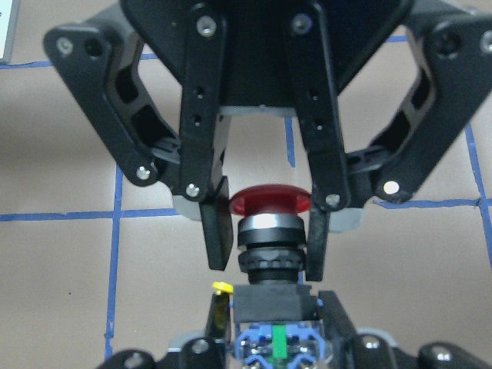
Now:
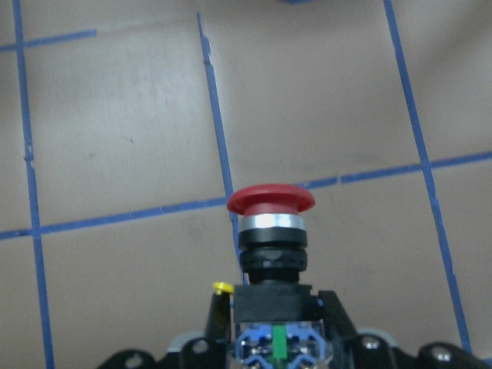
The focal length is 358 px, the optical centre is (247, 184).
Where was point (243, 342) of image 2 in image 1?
moved
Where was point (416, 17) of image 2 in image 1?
out of view
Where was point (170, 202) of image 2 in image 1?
out of view
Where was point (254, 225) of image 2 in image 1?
moved
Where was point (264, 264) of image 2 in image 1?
moved
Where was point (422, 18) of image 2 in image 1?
out of view
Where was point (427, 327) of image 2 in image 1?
out of view
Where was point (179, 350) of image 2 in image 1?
on the gripper
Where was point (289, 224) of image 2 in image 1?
moved
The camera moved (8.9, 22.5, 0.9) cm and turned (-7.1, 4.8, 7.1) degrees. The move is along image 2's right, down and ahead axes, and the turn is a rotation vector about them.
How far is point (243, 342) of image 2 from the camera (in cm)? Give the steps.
Same point in image 1: it moved, so can't triangulate
Depth by eye ~ 13.4 cm
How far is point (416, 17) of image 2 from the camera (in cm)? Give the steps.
Same point in image 1: out of view, so can't triangulate
Depth by eye ~ 45.4 cm
